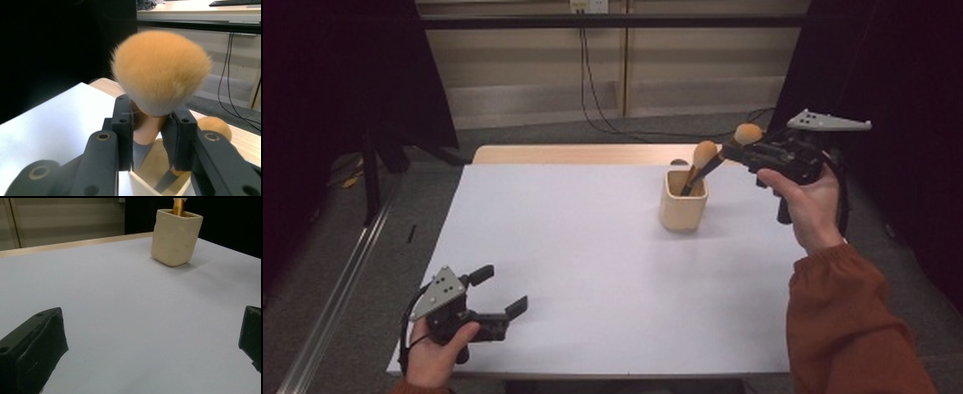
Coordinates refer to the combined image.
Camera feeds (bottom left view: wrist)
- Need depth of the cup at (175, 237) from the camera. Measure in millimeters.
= 391
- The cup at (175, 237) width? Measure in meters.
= 0.097
